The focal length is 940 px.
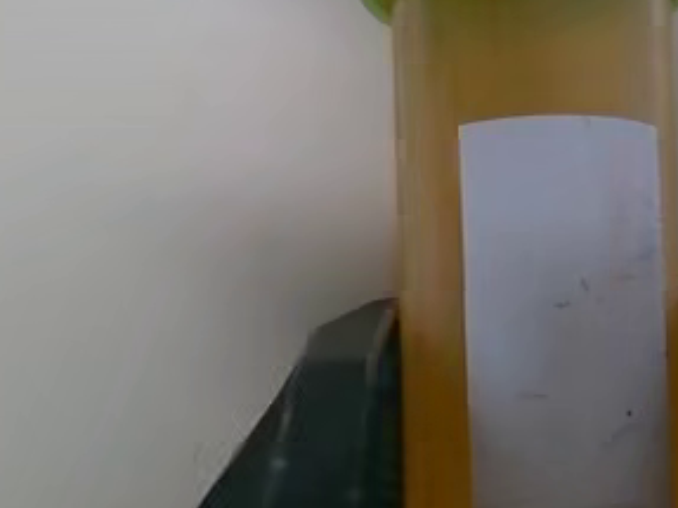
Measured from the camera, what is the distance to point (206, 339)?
109 mm

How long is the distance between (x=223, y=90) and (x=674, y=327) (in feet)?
0.199

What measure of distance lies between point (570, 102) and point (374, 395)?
30mm

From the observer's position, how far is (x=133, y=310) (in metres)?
0.111

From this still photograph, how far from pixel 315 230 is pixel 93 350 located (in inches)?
1.13

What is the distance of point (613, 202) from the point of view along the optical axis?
3.11 inches

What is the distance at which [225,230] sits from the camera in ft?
0.366

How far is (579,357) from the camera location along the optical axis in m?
0.077

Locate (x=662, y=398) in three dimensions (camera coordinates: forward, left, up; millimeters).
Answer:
(79, -28, -13)

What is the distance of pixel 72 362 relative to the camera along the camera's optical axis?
11.0 cm

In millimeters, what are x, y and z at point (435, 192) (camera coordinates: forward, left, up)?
(83, -9, 6)

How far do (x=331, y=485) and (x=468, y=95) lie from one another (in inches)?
1.42

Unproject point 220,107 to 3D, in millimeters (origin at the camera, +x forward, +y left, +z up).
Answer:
(114, 14, 18)

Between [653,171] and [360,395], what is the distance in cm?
3.3

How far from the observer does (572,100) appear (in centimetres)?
8.0

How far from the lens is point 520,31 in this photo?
8.0 cm

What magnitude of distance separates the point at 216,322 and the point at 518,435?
1.73 inches

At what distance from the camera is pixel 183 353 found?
0.109m
